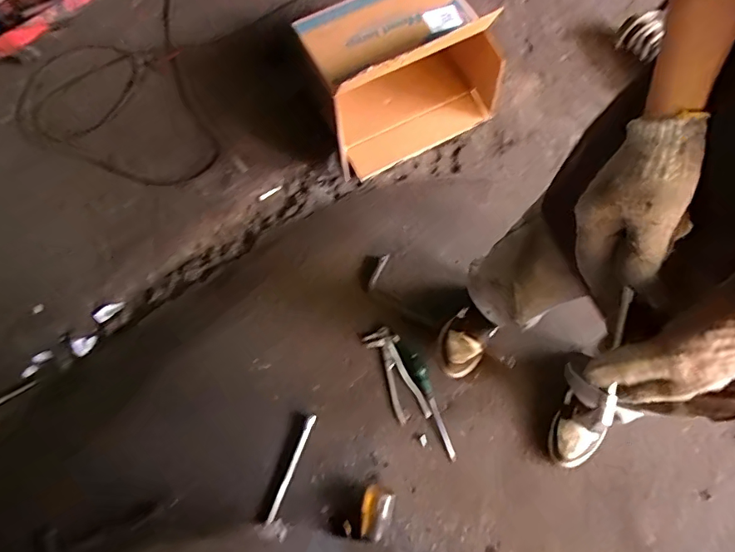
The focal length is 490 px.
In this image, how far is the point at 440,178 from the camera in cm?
148.1

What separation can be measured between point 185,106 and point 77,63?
0.468 metres

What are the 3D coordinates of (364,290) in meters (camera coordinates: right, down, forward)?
(-0.008, 0.038, 1.294)

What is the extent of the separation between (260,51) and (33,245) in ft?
3.191

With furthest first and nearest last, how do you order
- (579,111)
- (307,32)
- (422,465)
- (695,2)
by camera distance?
(579,111)
(307,32)
(422,465)
(695,2)

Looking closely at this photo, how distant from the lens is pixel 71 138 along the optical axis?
1.759 meters

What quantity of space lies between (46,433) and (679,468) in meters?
1.485

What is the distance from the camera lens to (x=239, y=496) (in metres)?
1.135

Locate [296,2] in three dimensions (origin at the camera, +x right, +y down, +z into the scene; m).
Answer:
(-0.251, -0.966, 1.730)

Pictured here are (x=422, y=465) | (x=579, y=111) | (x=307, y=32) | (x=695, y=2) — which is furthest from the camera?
(x=579, y=111)

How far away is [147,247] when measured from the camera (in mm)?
1536

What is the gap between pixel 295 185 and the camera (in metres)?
1.544

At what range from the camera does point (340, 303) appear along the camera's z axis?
1290 mm

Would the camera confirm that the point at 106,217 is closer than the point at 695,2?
No

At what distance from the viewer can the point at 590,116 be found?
150.3 centimetres

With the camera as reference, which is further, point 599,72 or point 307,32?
point 599,72

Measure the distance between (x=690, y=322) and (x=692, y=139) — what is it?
132mm

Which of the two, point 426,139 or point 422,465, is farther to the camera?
point 426,139

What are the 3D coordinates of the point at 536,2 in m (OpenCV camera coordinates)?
(0.583, -0.943, 1.690)

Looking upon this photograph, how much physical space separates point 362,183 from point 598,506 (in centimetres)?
105.4

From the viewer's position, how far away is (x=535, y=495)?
1118mm

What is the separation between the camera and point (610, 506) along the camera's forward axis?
43.35 inches

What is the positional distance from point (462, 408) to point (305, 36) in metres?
1.070
